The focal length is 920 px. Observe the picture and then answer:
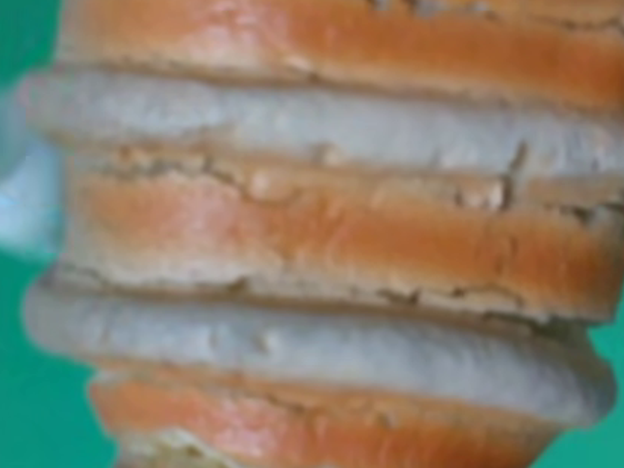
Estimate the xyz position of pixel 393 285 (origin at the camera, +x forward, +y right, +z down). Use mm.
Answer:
(75, 7, 4)

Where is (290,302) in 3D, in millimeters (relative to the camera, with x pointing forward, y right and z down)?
(74, -2, 5)

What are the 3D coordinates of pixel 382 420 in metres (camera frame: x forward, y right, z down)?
(0.074, 0.006, 0.015)

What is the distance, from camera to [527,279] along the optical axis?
76mm

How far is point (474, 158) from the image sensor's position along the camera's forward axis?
7.3 centimetres

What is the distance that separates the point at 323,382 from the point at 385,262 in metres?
0.01

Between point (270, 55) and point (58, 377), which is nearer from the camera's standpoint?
point (270, 55)

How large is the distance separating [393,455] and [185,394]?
0.058 ft

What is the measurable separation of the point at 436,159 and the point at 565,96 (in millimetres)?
12

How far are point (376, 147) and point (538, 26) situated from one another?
1.6cm

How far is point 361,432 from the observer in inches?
2.92

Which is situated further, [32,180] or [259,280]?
[32,180]

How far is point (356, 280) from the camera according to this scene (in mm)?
74

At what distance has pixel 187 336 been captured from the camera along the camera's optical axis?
0.07 m

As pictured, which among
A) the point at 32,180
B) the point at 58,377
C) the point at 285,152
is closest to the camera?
the point at 285,152

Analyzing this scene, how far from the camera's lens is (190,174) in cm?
7.3

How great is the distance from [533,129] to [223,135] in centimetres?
2.4

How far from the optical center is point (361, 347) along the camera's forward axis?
7.2 cm

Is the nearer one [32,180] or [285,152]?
[285,152]

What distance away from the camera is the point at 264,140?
7.1 cm

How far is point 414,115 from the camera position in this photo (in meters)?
0.07

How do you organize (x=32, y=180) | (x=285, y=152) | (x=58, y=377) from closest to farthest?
(x=285, y=152), (x=32, y=180), (x=58, y=377)
